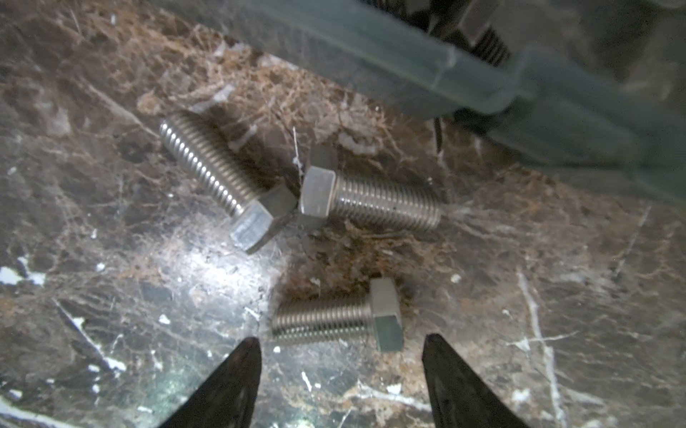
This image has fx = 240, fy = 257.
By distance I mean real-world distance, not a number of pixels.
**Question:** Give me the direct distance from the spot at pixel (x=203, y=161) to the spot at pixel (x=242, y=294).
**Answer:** Straight-line distance, the spot at pixel (x=203, y=161) to the spot at pixel (x=242, y=294): 56 mm.

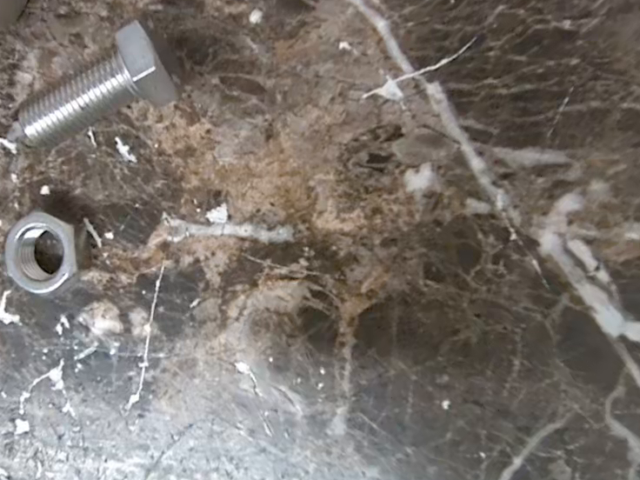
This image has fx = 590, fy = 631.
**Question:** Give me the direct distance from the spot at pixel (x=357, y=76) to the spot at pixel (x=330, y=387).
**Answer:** Straight-line distance, the spot at pixel (x=357, y=76) to the spot at pixel (x=330, y=387): 89 mm.

